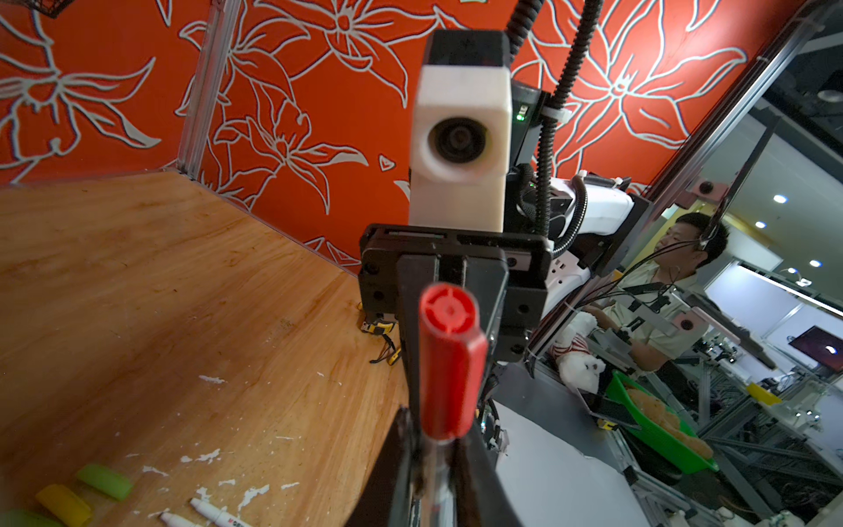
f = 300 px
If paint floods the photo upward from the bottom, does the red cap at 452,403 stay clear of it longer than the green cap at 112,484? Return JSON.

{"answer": "yes"}

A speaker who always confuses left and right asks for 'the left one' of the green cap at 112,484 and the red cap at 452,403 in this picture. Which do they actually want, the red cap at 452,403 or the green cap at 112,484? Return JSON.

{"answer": "the red cap"}

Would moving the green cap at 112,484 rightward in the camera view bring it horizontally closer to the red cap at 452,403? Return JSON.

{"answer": "yes"}

